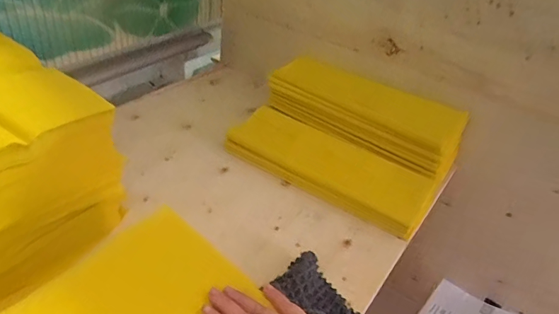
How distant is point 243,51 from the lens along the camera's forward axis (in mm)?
1084

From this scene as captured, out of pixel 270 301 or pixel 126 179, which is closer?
pixel 270 301

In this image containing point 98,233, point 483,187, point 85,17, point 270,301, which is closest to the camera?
point 270,301

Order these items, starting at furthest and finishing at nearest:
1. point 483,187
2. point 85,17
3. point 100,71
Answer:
point 100,71
point 483,187
point 85,17

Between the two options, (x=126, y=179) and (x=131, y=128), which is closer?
(x=126, y=179)

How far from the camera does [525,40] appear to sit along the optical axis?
0.73 meters

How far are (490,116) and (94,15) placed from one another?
748 mm

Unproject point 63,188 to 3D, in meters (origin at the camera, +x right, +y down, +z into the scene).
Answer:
(-0.268, 0.039, 0.524)

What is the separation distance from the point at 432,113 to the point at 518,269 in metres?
0.39

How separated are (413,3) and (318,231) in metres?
0.47

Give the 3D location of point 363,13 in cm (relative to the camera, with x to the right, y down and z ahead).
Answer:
(16.6, -28.5, 84.0)

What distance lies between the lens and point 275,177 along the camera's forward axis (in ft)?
2.46

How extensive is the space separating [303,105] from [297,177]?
6.81 inches

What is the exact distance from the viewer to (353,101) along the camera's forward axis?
794 mm

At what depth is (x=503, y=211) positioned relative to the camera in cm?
85.4

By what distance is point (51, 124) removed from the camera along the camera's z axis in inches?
18.32

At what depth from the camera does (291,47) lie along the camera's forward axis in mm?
1001

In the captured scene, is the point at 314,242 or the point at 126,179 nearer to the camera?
the point at 314,242

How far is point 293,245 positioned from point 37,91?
0.39 metres

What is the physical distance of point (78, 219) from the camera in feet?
1.85

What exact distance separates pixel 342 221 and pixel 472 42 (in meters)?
0.41

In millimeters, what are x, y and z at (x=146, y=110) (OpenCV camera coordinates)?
(-277, -97, 886)

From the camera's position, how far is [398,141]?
754 millimetres
